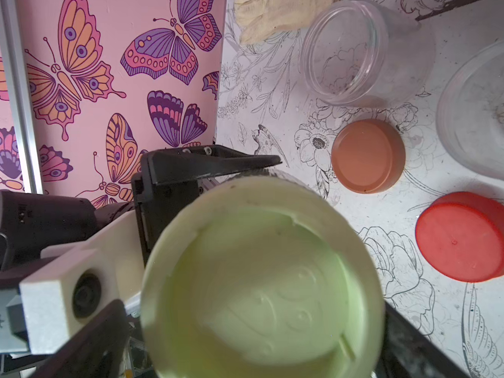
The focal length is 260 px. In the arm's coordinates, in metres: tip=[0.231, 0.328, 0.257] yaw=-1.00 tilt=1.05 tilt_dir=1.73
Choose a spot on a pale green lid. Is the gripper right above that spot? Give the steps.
Pale green lid: at (264, 303)
Going straight down, the gripper lands at: (246, 315)
Error right in the image ≈ 0.011 m
Error up in the image ≈ 0.010 m
Image right, in the arm's axes = (cos(yaw), sin(yaw)) = (cos(-1.00), sin(-1.00)) = (0.540, -0.841)
Image up, in the arm's axes = (-sin(yaw), cos(yaw)) = (0.841, 0.540)
Move = error right · image right + error up · image up = 0.011 · (0.540, -0.841) + 0.010 · (0.841, 0.540) = (0.014, -0.004) m
Goal = tip + move = (0.231, 0.328) + (0.014, -0.004) = (0.245, 0.324) m
Length of the move = √(0.014² + (-0.004)²) = 0.015 m
Lined up (within 0.02 m)? 0.015 < 0.02, so yes
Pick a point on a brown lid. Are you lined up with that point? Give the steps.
Brown lid: at (368, 148)
Going straight down, the gripper lands at: (246, 315)
Error right in the image ≈ -0.100 m (measured in the arm's xy plane; from this camera angle, the point appears right of the landing spot)
Error up in the image ≈ 0.050 m
Image right, in the arm's axes = (cos(yaw), sin(yaw)) = (cos(-1.00), sin(-1.00)) = (0.540, -0.841)
Image up, in the arm's axes = (-sin(yaw), cos(yaw)) = (0.841, 0.540)
Move = error right · image right + error up · image up = -0.100 · (0.540, -0.841) + 0.050 · (0.841, 0.540) = (-0.012, 0.111) m
Goal = tip + move = (0.231, 0.328) + (-0.012, 0.111) = (0.219, 0.439) m
Length of the move = √((-0.012)² + 0.111²) = 0.112 m
Lined up (within 0.02 m)? 0.112 ≥ 0.02, so no
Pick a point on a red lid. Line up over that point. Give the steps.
Red lid: at (469, 235)
Going straight down, the gripper lands at: (246, 315)
Error right in the image ≈ -0.001 m
Error up in the image ≈ -0.014 m (measured in the arm's xy plane; from this camera angle, the point appears above the landing spot)
Image right, in the arm's axes = (cos(yaw), sin(yaw)) = (cos(-1.00), sin(-1.00)) = (0.540, -0.841)
Image up, in the arm's axes = (-sin(yaw), cos(yaw)) = (0.841, 0.540)
Move = error right · image right + error up · image up = -0.001 · (0.540, -0.841) + (-0.014) · (0.841, 0.540) = (-0.012, -0.007) m
Goal = tip + move = (0.231, 0.328) + (-0.012, -0.007) = (0.219, 0.321) m
Length of the move = √((-0.012)² + (-0.007)²) = 0.014 m
Lined up before moving (within 0.02 m)? 0.014 < 0.02, so yes
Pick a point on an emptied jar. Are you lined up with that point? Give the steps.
Emptied jar: at (368, 51)
Going straight down, the gripper lands at: (246, 315)
Error right in the image ≈ -0.049 m (measured in the arm's xy plane; from this camera angle, the point appears right of the landing spot)
Error up in the image ≈ 0.123 m
Image right, in the arm's axes = (cos(yaw), sin(yaw)) = (cos(-1.00), sin(-1.00)) = (0.540, -0.841)
Image up, in the arm's axes = (-sin(yaw), cos(yaw)) = (0.841, 0.540)
Move = error right · image right + error up · image up = -0.049 · (0.540, -0.841) + 0.123 · (0.841, 0.540) = (0.077, 0.108) m
Goal = tip + move = (0.231, 0.328) + (0.077, 0.108) = (0.308, 0.436) m
Length of the move = √(0.077² + 0.108²) = 0.133 m
Lined up (within 0.02 m)? 0.133 ≥ 0.02, so no
